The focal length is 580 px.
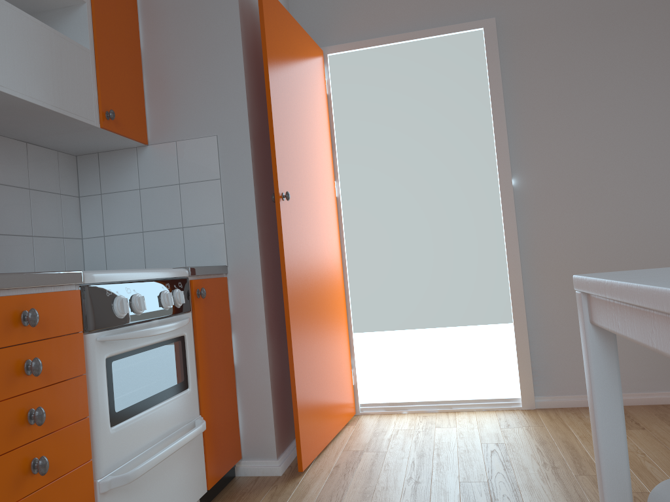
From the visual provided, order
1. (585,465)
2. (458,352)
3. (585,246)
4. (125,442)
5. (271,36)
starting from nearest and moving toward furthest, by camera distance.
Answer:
(125,442) < (585,465) < (271,36) < (585,246) < (458,352)

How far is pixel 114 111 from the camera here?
2.26 metres

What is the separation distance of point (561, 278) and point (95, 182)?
2.32 m

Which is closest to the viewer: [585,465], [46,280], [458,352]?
[46,280]

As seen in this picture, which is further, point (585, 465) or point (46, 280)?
point (585, 465)

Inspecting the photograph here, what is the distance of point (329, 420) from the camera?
8.86 feet

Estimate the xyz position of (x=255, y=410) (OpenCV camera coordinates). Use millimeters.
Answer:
(-254, 680, 2378)

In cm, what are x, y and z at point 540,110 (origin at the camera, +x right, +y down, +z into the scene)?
(117, -70, 303)

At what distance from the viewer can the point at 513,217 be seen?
302cm

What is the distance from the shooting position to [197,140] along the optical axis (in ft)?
8.05

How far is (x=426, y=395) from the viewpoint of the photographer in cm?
817

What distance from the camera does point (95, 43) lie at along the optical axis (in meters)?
2.18

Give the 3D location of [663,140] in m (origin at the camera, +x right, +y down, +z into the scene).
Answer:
(1.73, -0.52, 2.90)

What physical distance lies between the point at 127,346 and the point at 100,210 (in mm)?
1106

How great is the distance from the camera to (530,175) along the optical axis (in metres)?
3.03

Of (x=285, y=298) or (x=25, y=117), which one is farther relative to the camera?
(x=285, y=298)

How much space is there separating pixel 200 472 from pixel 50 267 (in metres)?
1.03

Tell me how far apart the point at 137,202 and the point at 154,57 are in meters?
0.63

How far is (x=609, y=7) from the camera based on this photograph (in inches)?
117

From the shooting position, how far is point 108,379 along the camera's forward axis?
5.01ft

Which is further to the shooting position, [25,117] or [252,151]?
[252,151]

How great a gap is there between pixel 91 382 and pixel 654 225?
8.89 feet

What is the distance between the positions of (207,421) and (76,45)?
1431 millimetres
